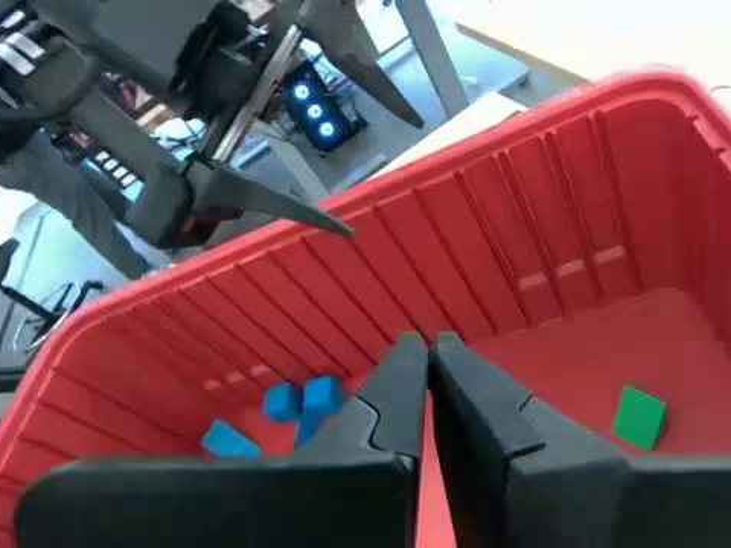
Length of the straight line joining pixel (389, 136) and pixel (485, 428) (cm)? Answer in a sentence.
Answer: The 3D distance between pixel (389, 136) and pixel (485, 428) comes to 246.2cm.
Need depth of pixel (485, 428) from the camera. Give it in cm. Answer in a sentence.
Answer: Along the camera's viewing axis, pixel (485, 428) is 6.5cm out.
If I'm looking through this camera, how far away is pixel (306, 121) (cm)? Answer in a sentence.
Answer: The image puts pixel (306, 121) at a depth of 247.7cm.
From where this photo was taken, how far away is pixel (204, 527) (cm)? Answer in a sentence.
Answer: The camera is separated from pixel (204, 527) by 3.6cm.
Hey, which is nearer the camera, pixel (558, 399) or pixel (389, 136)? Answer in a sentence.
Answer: Between pixel (558, 399) and pixel (389, 136), the lens is nearest to pixel (558, 399).
